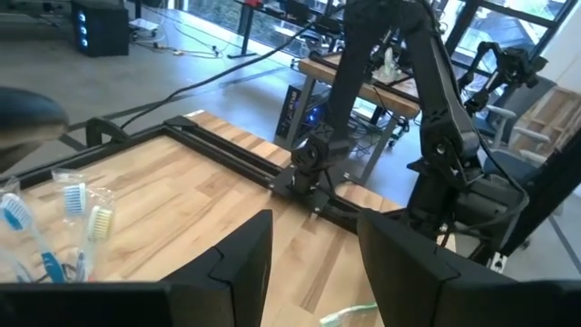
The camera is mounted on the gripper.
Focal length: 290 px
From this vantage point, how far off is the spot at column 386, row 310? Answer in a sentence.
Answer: Seen from the camera, the spot at column 386, row 310 lies at a depth of 8 centimeters.
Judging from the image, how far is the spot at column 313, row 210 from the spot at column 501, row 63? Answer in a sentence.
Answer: In the real scene, the spot at column 313, row 210 and the spot at column 501, row 63 are separated by 186 centimeters, point to point.
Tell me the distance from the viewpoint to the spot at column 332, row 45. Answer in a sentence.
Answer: The camera is separated from the spot at column 332, row 45 by 367 centimeters.
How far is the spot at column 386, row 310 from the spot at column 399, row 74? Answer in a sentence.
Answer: The spot at column 386, row 310 and the spot at column 399, row 74 sit about 205 centimeters from each other.
